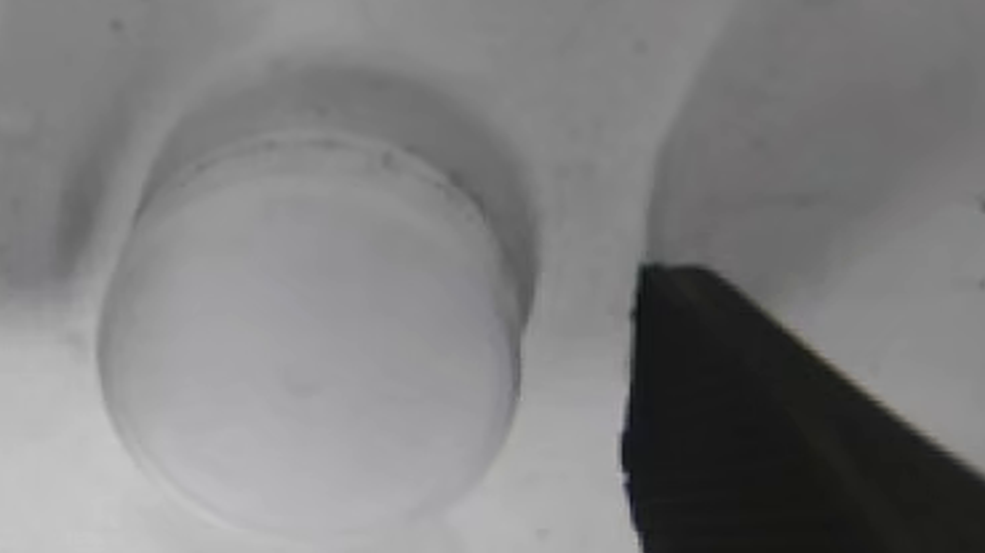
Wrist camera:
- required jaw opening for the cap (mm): 38
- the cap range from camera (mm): 116
